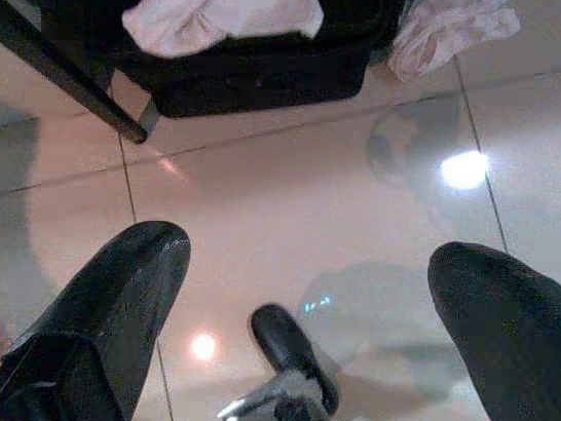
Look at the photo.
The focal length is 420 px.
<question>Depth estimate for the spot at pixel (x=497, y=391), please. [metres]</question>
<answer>roughly 0.081 m</answer>
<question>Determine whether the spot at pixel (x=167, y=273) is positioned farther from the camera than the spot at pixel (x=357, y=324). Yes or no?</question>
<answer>no</answer>
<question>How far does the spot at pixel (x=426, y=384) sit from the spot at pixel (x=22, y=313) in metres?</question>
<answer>roughly 0.664 m</answer>
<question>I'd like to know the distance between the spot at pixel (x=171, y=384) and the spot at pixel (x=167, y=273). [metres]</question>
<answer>roughly 0.644 m</answer>
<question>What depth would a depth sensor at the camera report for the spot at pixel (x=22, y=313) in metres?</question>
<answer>roughly 0.674 m</answer>
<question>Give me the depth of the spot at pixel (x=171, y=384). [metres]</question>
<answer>roughly 0.658 m</answer>
